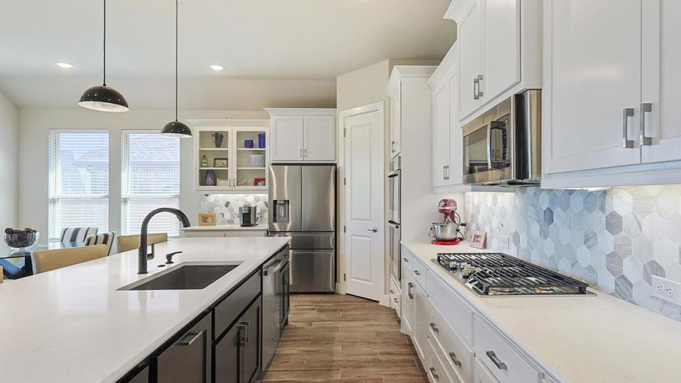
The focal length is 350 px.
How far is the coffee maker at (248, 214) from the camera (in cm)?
521.5
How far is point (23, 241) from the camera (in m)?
3.764
